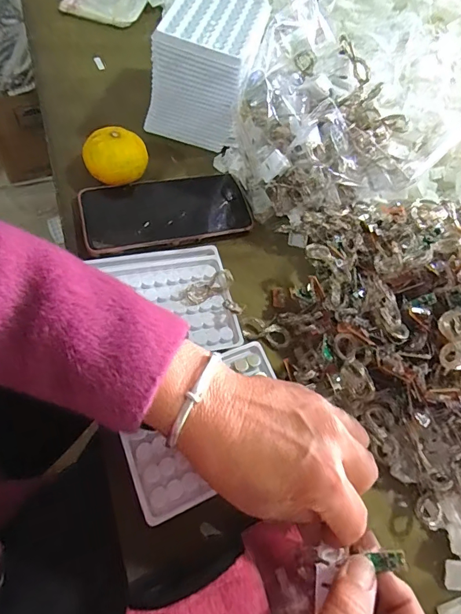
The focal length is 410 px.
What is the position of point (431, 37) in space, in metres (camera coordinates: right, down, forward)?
(0.262, -0.353, 0.508)

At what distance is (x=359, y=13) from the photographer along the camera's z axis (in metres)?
0.511

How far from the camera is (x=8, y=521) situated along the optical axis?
37.4 cm

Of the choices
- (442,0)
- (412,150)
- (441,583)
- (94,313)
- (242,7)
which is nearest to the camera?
(94,313)

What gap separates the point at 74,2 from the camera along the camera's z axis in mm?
528

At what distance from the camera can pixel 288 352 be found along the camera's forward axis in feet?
1.238

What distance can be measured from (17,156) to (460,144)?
130.1cm

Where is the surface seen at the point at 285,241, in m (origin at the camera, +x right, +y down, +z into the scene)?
(0.059, -0.071, 0.434)

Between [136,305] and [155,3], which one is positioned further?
[155,3]

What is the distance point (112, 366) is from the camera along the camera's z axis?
0.226 m

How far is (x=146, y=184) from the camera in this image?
0.425 metres

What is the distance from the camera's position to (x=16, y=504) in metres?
0.390

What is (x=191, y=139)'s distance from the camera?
0.469m

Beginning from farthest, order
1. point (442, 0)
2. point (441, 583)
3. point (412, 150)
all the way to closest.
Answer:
point (442, 0) → point (412, 150) → point (441, 583)

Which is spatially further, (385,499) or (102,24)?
(102,24)

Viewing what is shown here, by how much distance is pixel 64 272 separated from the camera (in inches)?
9.47

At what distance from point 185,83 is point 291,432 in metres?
0.352

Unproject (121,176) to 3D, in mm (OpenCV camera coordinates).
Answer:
(-110, -132, 404)

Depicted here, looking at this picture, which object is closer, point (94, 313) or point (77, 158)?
point (94, 313)

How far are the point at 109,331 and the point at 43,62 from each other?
44.2 cm

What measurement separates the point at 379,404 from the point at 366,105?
27.9 centimetres

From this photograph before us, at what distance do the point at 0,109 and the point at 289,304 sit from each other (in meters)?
0.975

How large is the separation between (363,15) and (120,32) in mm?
333
